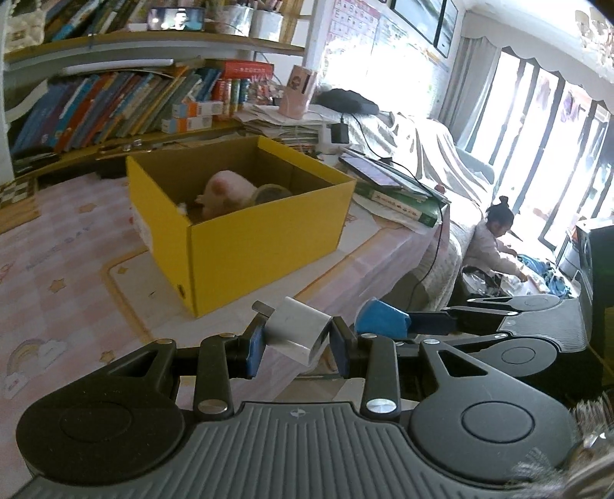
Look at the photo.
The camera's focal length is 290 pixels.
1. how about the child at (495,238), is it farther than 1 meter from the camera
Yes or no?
yes
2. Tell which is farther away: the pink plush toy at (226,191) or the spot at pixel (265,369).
the pink plush toy at (226,191)
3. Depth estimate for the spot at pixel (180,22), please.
0.501 meters
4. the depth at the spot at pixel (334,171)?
0.388 meters
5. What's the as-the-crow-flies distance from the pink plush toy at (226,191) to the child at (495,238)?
1.847 meters
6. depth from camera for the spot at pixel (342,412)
0.059 meters
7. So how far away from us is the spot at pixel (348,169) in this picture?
0.644 meters
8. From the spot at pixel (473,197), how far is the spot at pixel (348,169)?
2.166 meters
